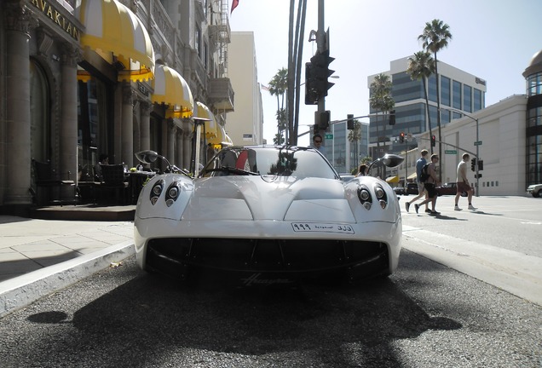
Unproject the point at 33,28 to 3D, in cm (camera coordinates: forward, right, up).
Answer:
(831, -494, 324)

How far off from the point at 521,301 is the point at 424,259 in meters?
1.59

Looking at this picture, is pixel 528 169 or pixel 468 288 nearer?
pixel 468 288

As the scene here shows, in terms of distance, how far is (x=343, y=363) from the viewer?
170 cm

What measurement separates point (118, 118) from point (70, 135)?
152 inches

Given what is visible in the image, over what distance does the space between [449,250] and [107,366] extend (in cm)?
414

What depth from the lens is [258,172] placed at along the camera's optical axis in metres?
3.73

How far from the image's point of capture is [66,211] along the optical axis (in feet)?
24.5

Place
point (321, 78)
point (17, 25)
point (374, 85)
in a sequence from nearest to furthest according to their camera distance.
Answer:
point (17, 25)
point (321, 78)
point (374, 85)

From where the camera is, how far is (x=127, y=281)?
309 centimetres

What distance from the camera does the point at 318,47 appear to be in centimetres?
1117

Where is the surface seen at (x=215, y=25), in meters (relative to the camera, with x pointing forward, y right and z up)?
(31.97, -4.47, 12.65)

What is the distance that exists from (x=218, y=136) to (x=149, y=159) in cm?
2205

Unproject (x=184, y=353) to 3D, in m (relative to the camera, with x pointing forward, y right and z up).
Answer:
(1.79, -0.39, -0.76)

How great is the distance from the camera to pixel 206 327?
2.11 metres

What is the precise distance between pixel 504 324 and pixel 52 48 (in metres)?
10.3

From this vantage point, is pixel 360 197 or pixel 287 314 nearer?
pixel 287 314

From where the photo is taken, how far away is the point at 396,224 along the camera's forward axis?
2789 mm

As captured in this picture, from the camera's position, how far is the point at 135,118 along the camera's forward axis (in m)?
15.1

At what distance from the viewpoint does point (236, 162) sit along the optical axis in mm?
3996

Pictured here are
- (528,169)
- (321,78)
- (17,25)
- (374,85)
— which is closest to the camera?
(17,25)

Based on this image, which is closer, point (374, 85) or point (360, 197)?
point (360, 197)

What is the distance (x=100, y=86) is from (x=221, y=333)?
12.5 metres
